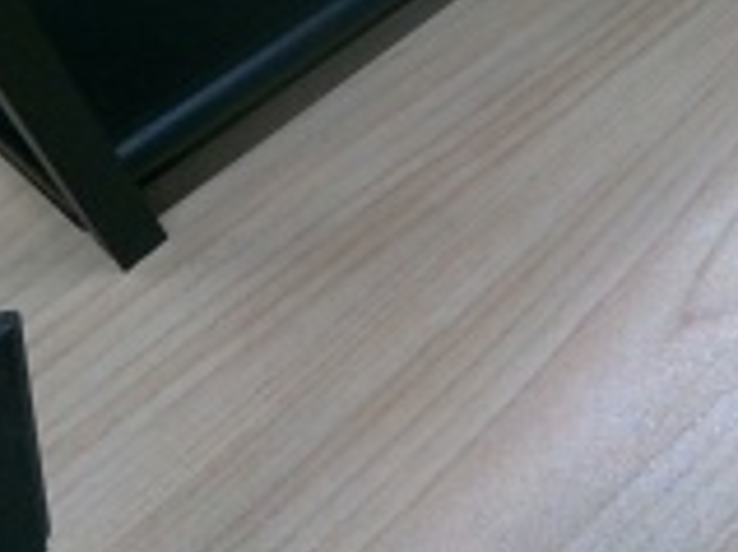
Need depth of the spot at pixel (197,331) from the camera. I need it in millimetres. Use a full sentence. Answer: Measured from the camera, the spot at pixel (197,331) is 125 mm away.
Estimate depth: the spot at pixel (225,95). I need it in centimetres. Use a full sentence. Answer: The spot at pixel (225,95) is at a depth of 13.8 cm.
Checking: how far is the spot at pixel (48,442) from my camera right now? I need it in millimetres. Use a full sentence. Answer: The distance between the lens and the spot at pixel (48,442) is 119 mm.
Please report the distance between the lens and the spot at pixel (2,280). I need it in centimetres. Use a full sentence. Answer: The camera is separated from the spot at pixel (2,280) by 13.9 cm.
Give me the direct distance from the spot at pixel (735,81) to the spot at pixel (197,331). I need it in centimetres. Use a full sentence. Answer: The 3D distance between the spot at pixel (735,81) and the spot at pixel (197,331) comes to 7.7 cm.
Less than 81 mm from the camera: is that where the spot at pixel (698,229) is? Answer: nope
